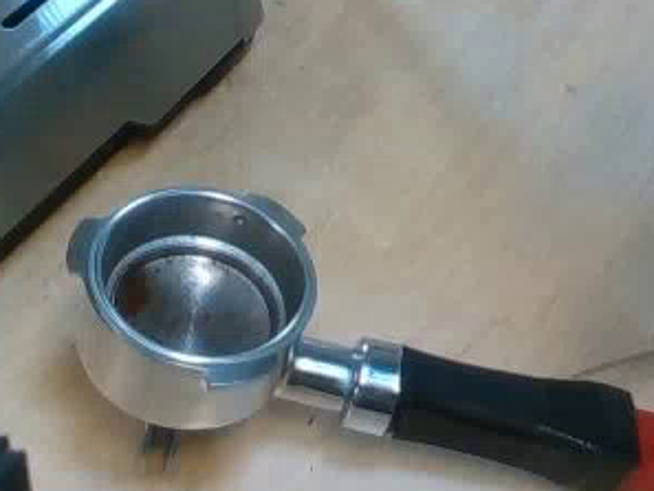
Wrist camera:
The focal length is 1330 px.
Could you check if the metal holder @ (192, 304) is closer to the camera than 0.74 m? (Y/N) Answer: Y
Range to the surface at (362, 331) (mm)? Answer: 416 mm
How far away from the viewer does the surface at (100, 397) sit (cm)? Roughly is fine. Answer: 39 cm
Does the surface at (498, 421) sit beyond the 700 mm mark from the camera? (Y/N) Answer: N
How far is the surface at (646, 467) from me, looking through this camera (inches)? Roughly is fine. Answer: 15 in
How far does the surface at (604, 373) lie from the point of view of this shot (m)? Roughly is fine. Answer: 0.41 m
